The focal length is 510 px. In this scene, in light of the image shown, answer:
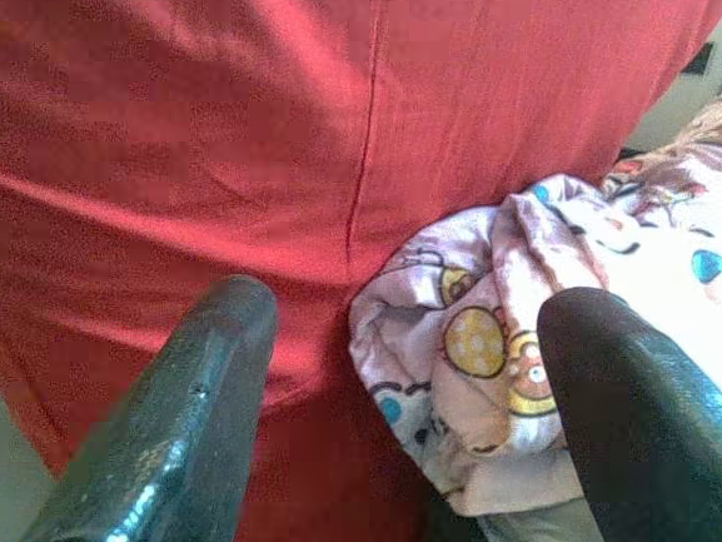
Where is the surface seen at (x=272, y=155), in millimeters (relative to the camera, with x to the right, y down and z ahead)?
(-57, -74, 330)

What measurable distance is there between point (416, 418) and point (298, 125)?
31.7 cm

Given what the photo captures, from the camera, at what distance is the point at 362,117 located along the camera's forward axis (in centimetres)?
36.1

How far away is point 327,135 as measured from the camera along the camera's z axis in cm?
34.8

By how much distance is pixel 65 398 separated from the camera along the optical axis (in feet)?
1.21

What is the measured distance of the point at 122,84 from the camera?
250 mm

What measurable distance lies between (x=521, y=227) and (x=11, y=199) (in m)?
0.45

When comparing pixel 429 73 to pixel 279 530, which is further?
pixel 279 530

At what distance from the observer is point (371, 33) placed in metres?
0.33

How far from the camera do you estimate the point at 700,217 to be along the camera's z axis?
0.69 meters

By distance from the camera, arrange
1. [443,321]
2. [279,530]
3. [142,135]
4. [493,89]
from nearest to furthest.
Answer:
1. [142,135]
2. [493,89]
3. [443,321]
4. [279,530]

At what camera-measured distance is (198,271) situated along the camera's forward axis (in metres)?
0.35

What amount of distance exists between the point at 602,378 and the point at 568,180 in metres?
0.75

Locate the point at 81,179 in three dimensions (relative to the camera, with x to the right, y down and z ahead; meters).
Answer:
(-0.146, -0.048, 0.267)

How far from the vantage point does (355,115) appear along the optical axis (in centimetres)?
35.5

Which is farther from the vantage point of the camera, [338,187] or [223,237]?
[338,187]

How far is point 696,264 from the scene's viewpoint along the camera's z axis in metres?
0.55

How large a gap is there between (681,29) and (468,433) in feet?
1.93

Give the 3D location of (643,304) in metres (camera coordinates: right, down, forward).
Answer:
(0.266, 0.032, 0.466)

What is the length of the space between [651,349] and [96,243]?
29.4 centimetres

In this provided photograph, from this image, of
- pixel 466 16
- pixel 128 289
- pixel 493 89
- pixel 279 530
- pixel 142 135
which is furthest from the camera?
pixel 279 530

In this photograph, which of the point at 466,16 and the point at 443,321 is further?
the point at 443,321

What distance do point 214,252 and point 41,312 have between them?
0.11m
